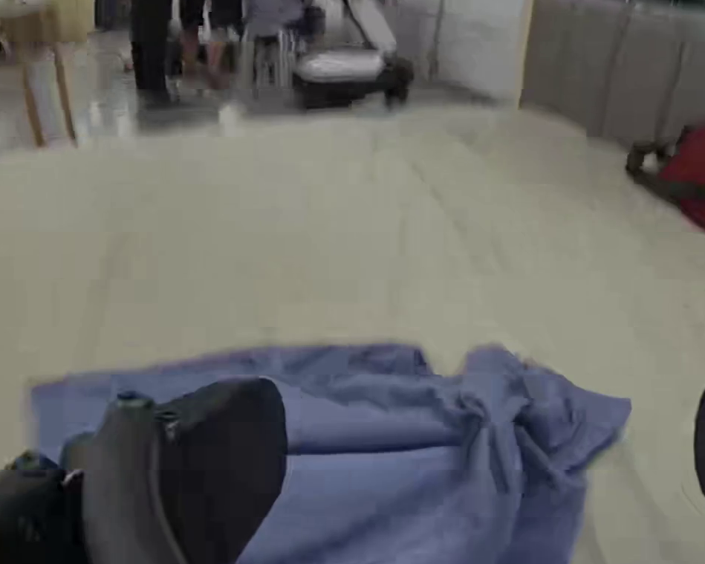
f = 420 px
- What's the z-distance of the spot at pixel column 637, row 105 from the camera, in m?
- Maybe 0.683 m.
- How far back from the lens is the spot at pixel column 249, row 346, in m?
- About 0.389 m.
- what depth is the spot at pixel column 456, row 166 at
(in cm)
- About 71.0 cm.
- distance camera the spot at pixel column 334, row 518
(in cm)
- It's about 26.5 cm away.
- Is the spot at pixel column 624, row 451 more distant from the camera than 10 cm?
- Yes.
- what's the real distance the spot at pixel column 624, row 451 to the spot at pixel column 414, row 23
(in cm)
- Around 371.9 cm, point to point.
